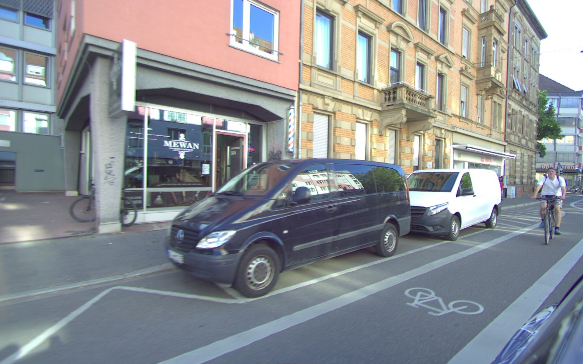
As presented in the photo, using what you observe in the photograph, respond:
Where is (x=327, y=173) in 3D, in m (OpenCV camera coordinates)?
(0.66, -0.09, 4.98)

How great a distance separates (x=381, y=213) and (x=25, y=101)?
2086cm

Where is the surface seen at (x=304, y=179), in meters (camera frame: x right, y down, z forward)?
(0.31, 0.01, 5.66)

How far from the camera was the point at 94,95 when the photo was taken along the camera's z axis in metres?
6.58

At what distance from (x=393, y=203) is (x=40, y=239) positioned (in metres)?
7.23

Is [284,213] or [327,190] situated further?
[327,190]

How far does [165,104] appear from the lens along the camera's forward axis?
8.68 metres

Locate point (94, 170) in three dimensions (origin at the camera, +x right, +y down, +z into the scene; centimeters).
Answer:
(-439, -18, 685)

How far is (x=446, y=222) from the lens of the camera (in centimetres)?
737

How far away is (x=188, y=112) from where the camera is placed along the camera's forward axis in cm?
885

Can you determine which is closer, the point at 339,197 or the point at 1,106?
the point at 339,197

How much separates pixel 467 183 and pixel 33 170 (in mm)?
19691

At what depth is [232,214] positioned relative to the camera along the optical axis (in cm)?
389

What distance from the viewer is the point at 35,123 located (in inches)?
846

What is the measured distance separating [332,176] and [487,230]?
6762mm

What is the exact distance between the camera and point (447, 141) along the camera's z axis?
18.0 metres

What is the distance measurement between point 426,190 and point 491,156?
1906cm

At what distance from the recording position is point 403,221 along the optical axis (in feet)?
20.5

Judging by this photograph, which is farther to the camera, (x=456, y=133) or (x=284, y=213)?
(x=456, y=133)

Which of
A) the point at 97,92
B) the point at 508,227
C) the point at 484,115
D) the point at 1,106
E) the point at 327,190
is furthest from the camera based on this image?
the point at 484,115

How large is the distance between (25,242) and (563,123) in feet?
231

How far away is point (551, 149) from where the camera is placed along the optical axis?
170 ft

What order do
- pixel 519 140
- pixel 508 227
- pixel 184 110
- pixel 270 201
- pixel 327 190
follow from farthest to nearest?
pixel 519 140, pixel 508 227, pixel 184 110, pixel 327 190, pixel 270 201
